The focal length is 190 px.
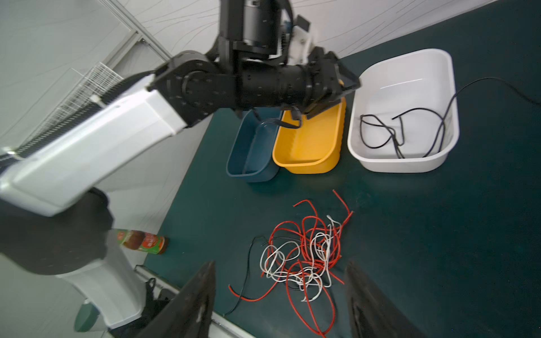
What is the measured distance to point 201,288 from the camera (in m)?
0.077

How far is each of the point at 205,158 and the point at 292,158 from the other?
43.8 cm

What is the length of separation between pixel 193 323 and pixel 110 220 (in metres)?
0.311

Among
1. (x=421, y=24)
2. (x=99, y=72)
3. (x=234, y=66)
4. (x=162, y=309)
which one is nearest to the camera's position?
(x=234, y=66)

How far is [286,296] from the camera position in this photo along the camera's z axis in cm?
36.6

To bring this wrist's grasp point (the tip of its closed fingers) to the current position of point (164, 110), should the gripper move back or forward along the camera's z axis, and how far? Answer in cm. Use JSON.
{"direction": "forward", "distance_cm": 11.3}

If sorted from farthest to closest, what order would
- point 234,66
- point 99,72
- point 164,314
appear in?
point 99,72
point 234,66
point 164,314

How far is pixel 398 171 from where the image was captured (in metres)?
0.355

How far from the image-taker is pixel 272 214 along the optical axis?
0.475 m

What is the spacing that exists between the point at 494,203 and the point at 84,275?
0.592 meters

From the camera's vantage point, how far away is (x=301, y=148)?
52.3 cm

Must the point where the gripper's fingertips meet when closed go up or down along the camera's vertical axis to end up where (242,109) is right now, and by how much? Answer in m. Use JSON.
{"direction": "up", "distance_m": 0.118}

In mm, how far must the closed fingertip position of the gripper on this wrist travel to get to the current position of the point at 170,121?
196

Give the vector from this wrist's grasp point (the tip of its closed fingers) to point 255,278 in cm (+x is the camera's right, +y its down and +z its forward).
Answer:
(-5.3, 19.0, 32.4)

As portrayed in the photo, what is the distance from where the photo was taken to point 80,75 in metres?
0.603

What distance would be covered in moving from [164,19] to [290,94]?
715mm

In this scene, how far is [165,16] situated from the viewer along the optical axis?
0.671m

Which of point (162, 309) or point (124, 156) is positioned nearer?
point (124, 156)

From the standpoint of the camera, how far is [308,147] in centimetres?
51.2

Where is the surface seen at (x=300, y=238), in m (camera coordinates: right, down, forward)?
(0.045, 0.153, 0.407)

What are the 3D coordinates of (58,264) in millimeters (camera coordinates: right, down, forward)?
(-264, 113, 227)

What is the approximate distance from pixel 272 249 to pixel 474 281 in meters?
0.329

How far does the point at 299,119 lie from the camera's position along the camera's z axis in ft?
1.107

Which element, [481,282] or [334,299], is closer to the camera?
[481,282]

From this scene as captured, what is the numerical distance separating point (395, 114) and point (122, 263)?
1.913 ft

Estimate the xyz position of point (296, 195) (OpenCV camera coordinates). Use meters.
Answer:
(0.042, 0.074, 0.463)
